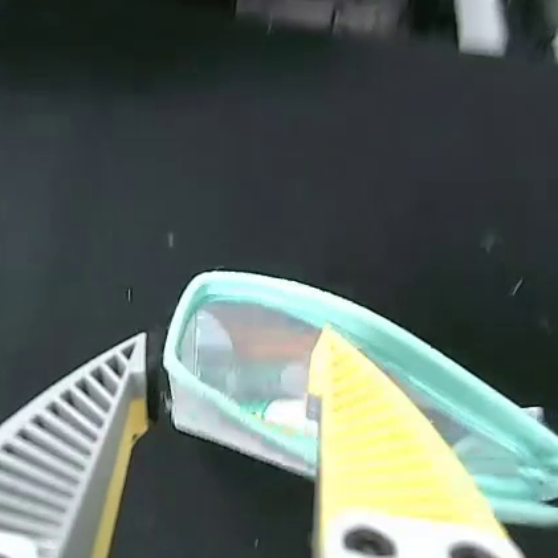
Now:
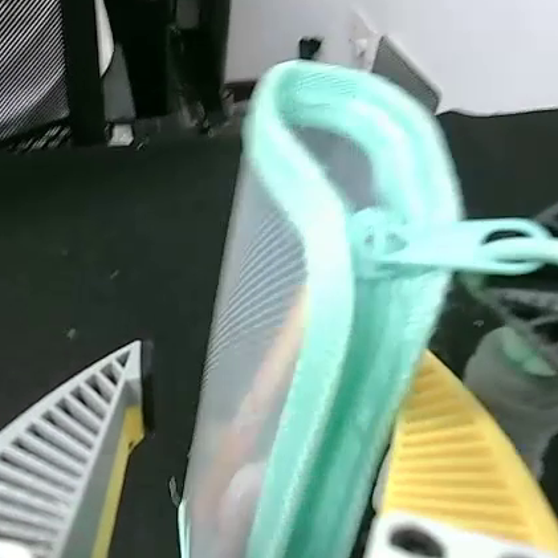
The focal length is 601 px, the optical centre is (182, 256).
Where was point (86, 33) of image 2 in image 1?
out of view
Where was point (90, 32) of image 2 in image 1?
out of view
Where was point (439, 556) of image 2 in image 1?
on the gripper
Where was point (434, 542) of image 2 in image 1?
on the gripper
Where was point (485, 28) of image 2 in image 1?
out of view
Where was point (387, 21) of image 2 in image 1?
out of view
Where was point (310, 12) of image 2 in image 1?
out of view
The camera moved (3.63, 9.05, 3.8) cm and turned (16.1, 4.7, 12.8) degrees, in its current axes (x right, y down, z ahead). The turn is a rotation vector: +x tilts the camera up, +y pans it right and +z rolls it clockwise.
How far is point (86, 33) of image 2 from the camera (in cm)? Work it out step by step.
Match in image 1: out of view, so can't triangulate
Depth by eye ≈ 57.1 cm
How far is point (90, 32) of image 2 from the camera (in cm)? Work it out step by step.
Match in image 1: out of view, so can't triangulate
Depth by eye ≈ 57.0 cm
